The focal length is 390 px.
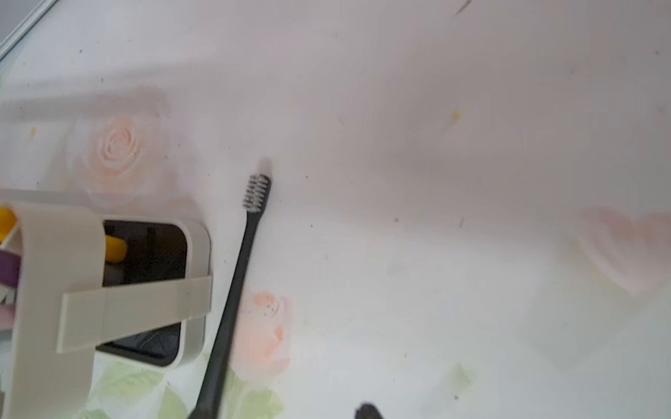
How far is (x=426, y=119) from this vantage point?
8.13 inches

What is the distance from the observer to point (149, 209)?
9.60 inches

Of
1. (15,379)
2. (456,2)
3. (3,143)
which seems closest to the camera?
(15,379)

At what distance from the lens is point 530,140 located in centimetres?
19.5

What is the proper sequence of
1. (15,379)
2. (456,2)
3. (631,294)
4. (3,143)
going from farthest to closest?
1. (3,143)
2. (456,2)
3. (631,294)
4. (15,379)

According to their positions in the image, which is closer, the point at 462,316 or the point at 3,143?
the point at 462,316

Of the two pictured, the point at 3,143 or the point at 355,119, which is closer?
the point at 355,119

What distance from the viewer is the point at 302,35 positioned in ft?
0.742

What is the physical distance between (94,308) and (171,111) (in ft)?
0.457

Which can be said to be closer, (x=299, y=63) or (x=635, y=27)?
(x=635, y=27)

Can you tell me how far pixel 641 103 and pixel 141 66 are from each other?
0.906 feet

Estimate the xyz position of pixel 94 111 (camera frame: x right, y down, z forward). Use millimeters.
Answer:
(-175, -66, 261)

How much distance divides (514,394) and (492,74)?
138 mm

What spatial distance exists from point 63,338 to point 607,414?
0.218m

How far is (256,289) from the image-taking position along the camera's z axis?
222 millimetres

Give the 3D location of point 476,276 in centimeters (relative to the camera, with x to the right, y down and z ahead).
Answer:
(6.4, 2.9, 19.6)

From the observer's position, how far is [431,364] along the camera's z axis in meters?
0.198

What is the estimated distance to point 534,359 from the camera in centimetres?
18.8

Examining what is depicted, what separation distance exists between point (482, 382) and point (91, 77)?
0.304 meters

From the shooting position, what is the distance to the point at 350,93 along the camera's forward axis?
21.7 cm

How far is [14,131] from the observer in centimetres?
28.2

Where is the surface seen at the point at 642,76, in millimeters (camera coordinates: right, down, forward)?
(129, -53, 186)

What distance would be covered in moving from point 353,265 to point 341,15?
0.427ft
